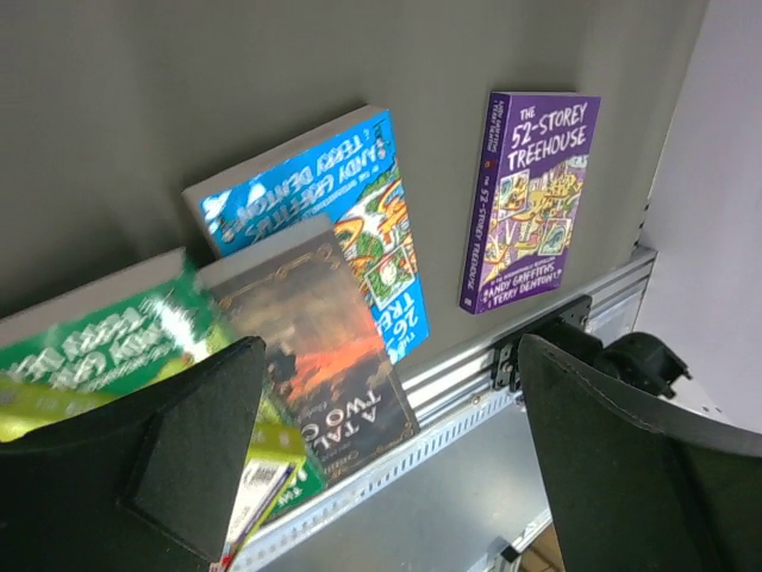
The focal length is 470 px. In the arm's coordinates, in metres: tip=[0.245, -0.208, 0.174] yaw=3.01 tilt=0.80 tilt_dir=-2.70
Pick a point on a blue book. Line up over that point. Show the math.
Blue book: at (337, 172)
Going straight down, the gripper lands at: (222, 234)
Offset right in the image ≈ 0.074 m
Offset up in the image ≈ 0.021 m
Image right, in the arm's axes = (cos(yaw), sin(yaw)) = (cos(3.01), sin(3.01)) = (-0.991, 0.131)
Image up, in the arm's axes = (-sin(yaw), cos(yaw)) = (-0.131, -0.991)
Move = offset right × image right + offset up × image up = 0.074 × (-0.991, 0.131) + 0.021 × (-0.131, -0.991) = (-0.076, -0.011) m
New position = tip + move = (0.245, -0.208) + (-0.076, -0.011) = (0.169, -0.219) m
Distance to move = √((-0.076)² + (-0.011)²) = 0.077 m
Already lined up (within 0.02 m)? 0.077 ≥ 0.02, so no
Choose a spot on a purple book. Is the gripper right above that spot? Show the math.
Purple book: at (538, 134)
Going straight down, the gripper lands at: (222, 234)
Offset right in the image ≈ 0.281 m
Offset up in the image ≈ 0.021 m
Image right, in the arm's axes = (cos(yaw), sin(yaw)) = (cos(3.01), sin(3.01)) = (-0.991, 0.131)
Image up, in the arm's axes = (-sin(yaw), cos(yaw)) = (-0.131, -0.991)
Move = offset right × image right + offset up × image up = 0.281 × (-0.991, 0.131) + 0.021 × (-0.131, -0.991) = (-0.281, 0.016) m
New position = tip + move = (0.245, -0.208) + (-0.281, 0.016) = (-0.036, -0.192) m
Distance to move = √((-0.281)² + 0.016²) = 0.281 m
Lined up (within 0.02 m)? 0.281 ≥ 0.02, so no
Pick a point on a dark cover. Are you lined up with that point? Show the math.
Dark cover: at (329, 366)
Going straight down, the gripper lands at: (222, 234)
Offset right in the image ≈ 0.045 m
Offset up in the image ≈ -0.093 m
Image right, in the arm's axes = (cos(yaw), sin(yaw)) = (cos(3.01), sin(3.01)) = (-0.991, 0.131)
Image up, in the arm's axes = (-sin(yaw), cos(yaw)) = (-0.131, -0.991)
Move = offset right × image right + offset up × image up = 0.045 × (-0.991, 0.131) + (-0.093) × (-0.131, -0.991) = (-0.032, 0.098) m
New position = tip + move = (0.245, -0.208) + (-0.032, 0.098) = (0.213, -0.110) m
Distance to move = √((-0.032)² + 0.098²) = 0.103 m
Lined up (within 0.02 m)? 0.103 ≥ 0.02, so no
